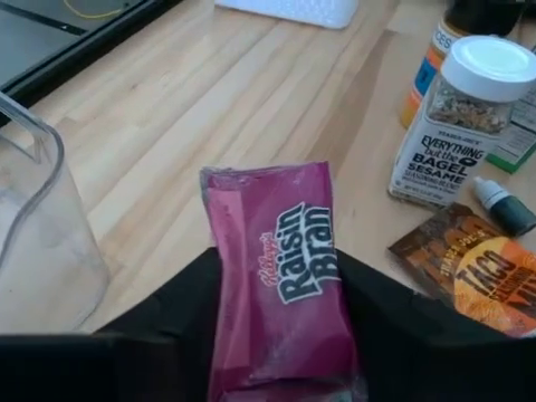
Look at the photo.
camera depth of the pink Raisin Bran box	0.082 meters
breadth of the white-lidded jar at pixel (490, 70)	0.046 meters
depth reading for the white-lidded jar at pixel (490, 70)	0.181 meters
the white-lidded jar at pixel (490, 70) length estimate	0.108 meters
